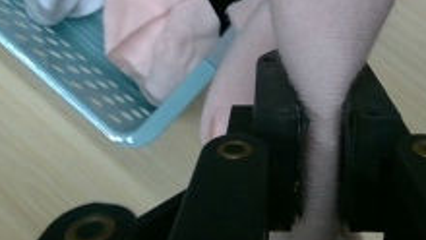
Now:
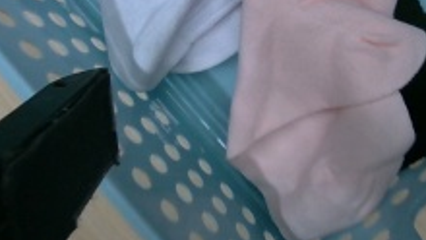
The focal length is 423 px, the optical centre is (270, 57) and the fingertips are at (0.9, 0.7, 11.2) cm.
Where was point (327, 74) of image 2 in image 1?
out of view
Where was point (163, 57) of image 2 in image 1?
[60, 1]
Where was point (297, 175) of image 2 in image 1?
[151, 59]
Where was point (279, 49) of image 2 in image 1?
out of view
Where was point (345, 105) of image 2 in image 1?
[171, 6]
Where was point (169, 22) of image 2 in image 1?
out of view
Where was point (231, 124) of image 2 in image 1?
[103, 31]
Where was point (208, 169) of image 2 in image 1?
[99, 72]
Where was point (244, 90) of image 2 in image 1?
[108, 8]
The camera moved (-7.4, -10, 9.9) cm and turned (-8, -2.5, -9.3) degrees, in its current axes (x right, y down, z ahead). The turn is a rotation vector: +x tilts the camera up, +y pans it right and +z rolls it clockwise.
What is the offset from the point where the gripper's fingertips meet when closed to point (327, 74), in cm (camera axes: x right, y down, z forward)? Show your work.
Same point in image 1: out of view, so can't triangulate
Depth by eye ~ 17.1 cm
Right of the camera = (x - centre x) * depth / focal length = (327 - 270) * 17.1 / 423 = 2.3 cm
Down from the camera = (y - centre y) * depth / focal length = (74 - 57) * 17.1 / 423 = 0.7 cm
From the fingertips = (right, down, depth) - fingertips = (2.3, 0.7, 17.1) - (0.9, 0.7, 11.2) = (1.4, 0.0, 5.9) cm
Between the fingers? no
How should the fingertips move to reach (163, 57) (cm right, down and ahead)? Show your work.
Same point in image 1: (60, 1)
Lens distortion: small
With the camera's turn undone = (60, 1) rotated by (8, 2.5, 9.3) degrees = (92, -91)
Parallax in y = -91 - 57 = -148 px
Pixels from centre = -91 - 57 = -148 px
Depth = (focal length * move down - pixels from centre * move ahead) / parallax = (423 * (-10) - (-148) * 9.9) / (-148) = (-4230 - (-1465.2)) / (-148) = -2764.8 / (-148) = 18.7 cm
Right of the camera = (x - centre x) * depth / focal length = (163 - 270) * 18.7 / 423 = -4.7 cm
Down from the camera = (y - centre y) * depth / focal length = (57 - 57) * 18.7 / 423 = 0.0 cm
From the fingertips = (right, down, depth) - fingertips = (-4.7, 0.0, 18.7) - (0.9, 0.7, 11.2) = (-5.6, -0.7, 7.5) cm
Between the fingers? no
